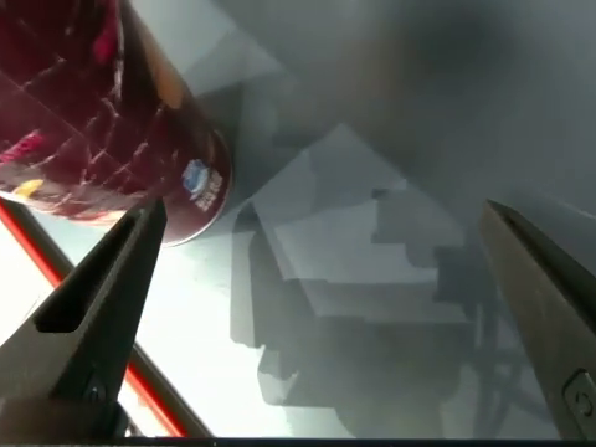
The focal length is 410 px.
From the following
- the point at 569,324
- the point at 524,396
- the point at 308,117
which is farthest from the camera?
the point at 308,117

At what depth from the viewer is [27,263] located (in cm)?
20.2

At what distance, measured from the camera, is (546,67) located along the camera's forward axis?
204mm

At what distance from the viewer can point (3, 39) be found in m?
0.072

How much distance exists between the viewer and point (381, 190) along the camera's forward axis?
0.658 feet

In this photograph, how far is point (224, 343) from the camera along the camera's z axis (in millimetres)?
188

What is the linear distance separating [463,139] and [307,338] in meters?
0.123

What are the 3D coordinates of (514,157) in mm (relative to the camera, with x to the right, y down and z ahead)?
(105, -32, 197)

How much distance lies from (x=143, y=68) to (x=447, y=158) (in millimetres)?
147

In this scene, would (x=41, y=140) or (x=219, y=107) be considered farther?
(x=219, y=107)

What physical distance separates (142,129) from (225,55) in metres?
0.121

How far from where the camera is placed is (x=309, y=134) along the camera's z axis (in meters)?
0.209

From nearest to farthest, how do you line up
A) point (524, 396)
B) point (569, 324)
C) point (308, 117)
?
1. point (569, 324)
2. point (524, 396)
3. point (308, 117)

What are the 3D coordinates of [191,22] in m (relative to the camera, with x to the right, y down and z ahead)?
(-0.059, -0.112, 0.224)

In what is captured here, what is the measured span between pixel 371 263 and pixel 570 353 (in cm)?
11.4

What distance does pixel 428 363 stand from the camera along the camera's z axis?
0.182 meters

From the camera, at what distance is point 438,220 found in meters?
0.196

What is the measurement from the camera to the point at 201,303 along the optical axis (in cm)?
19.3

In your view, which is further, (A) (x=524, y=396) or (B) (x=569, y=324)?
(A) (x=524, y=396)

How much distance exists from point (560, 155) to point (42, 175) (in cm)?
21.4

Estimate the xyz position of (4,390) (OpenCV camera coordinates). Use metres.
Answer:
(-0.047, 0.027, 0.065)

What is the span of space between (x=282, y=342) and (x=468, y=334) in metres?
0.085
